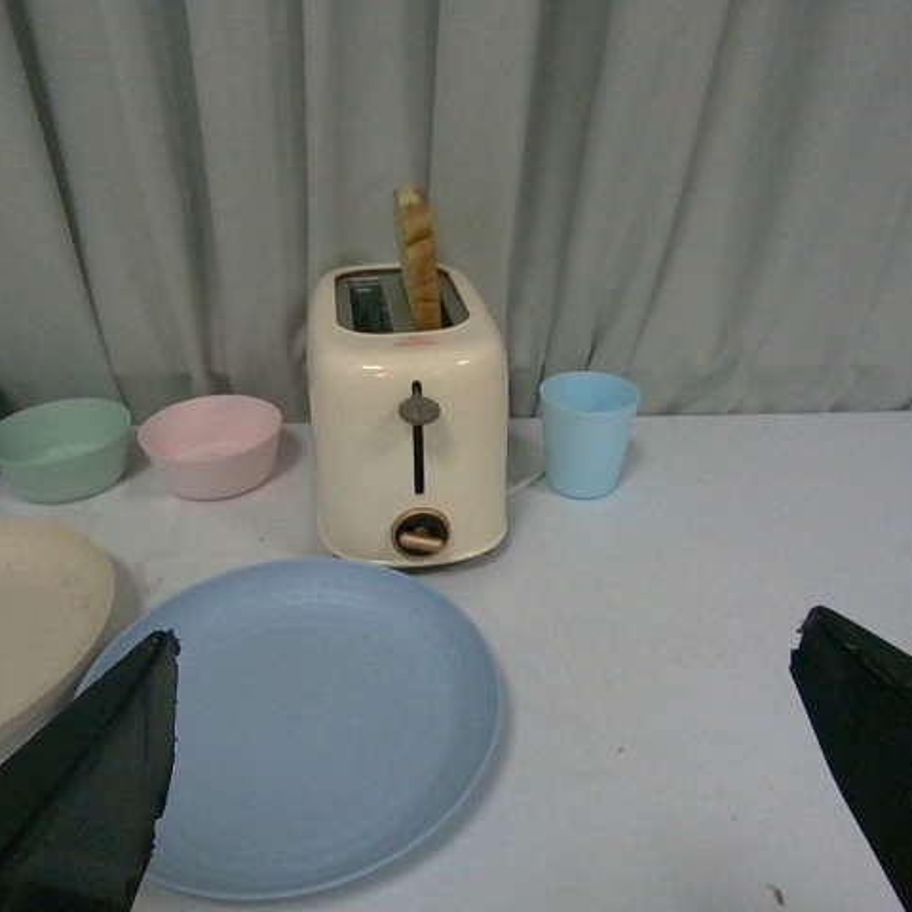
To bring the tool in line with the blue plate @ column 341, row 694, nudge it left.
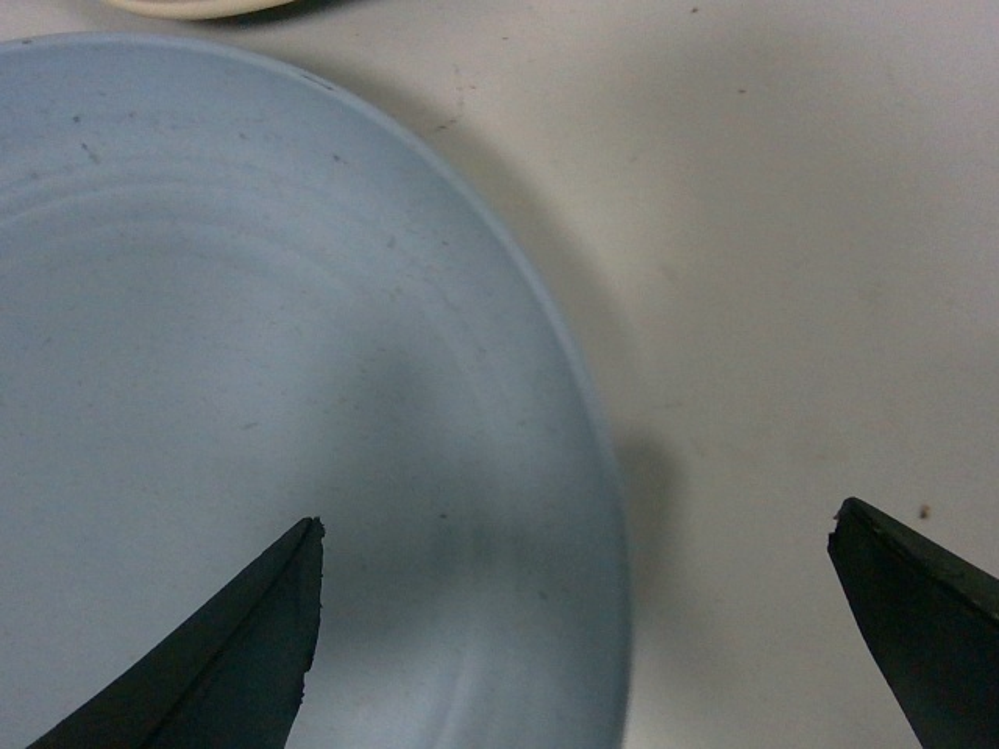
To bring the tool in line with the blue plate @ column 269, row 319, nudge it left.
